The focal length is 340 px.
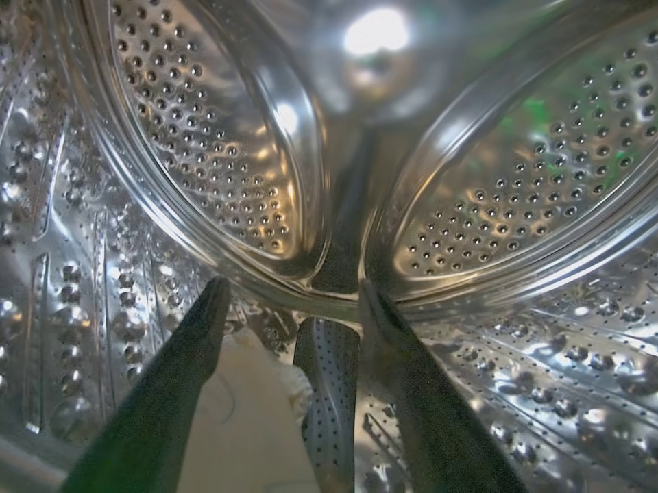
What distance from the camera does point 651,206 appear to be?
10.36 inches

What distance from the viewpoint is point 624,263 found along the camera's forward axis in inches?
10.68

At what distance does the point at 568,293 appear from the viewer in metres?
0.29

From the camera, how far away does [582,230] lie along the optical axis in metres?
0.29

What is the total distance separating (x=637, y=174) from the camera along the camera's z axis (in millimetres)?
268

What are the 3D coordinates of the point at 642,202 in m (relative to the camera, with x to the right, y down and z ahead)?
(0.236, -0.033, 0.268)

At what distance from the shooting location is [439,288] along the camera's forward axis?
33.7cm

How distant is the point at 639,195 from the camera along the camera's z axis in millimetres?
269

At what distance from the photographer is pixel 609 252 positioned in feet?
0.92

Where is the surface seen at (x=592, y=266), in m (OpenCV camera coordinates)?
(0.212, 0.016, 0.288)

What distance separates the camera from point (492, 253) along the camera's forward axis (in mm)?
319
